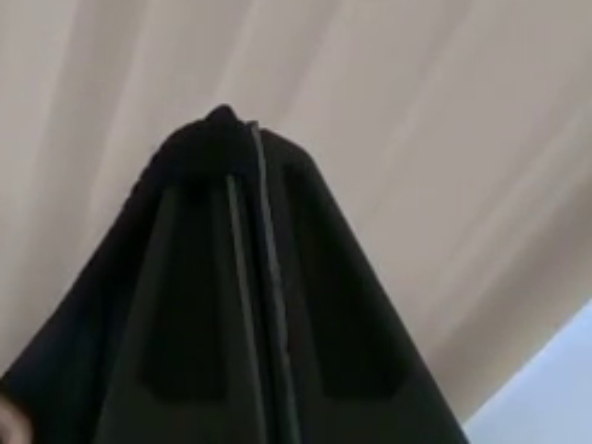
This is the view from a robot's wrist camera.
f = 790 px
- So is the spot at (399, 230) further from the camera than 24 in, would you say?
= yes
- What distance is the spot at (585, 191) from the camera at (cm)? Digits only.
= 86.5
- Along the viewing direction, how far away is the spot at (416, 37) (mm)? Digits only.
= 675
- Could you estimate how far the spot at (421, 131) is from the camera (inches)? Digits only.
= 30.1
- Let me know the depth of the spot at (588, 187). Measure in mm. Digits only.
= 860
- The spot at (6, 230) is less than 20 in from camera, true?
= no
